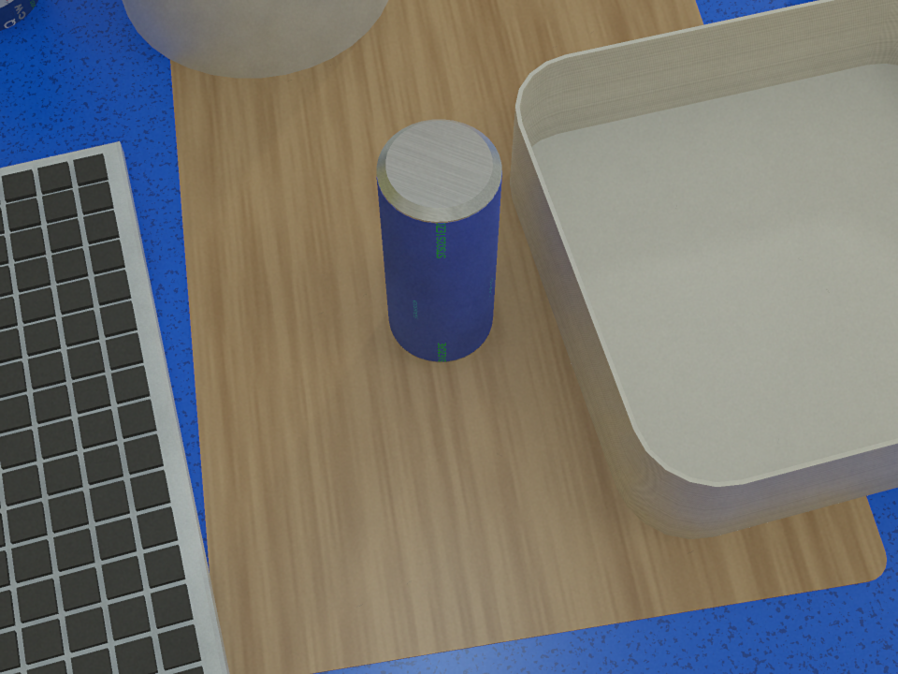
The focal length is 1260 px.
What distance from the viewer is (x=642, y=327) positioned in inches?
25.12

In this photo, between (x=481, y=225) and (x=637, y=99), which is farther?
(x=637, y=99)

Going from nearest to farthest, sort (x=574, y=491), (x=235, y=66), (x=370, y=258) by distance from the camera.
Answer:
(x=574, y=491) < (x=370, y=258) < (x=235, y=66)

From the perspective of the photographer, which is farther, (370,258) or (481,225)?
(370,258)

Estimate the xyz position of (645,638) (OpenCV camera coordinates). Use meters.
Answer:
(0.089, 0.136, 0.566)

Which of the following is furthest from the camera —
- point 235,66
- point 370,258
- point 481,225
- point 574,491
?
point 235,66

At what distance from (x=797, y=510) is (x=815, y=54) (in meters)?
0.265

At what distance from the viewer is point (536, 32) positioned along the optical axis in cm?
73.6

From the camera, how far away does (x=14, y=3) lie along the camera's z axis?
2.367ft

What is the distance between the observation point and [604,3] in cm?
74.7

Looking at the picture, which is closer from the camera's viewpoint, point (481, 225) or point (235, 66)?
point (481, 225)

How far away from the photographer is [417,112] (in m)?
0.707

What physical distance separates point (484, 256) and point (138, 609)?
0.218 m

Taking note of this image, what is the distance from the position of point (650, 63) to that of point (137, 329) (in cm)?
30.0

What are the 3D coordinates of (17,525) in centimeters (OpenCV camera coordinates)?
(-19.7, 8.6, 57.4)

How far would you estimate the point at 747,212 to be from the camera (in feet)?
2.204

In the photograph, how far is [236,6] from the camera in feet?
2.185

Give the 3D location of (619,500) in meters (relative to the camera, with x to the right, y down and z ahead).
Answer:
(0.081, 0.078, 0.597)

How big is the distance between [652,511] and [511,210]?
0.619ft

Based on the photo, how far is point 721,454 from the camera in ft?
1.984

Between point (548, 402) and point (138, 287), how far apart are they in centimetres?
21.5

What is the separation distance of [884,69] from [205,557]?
1.521ft

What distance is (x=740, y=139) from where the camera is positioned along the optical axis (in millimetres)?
695
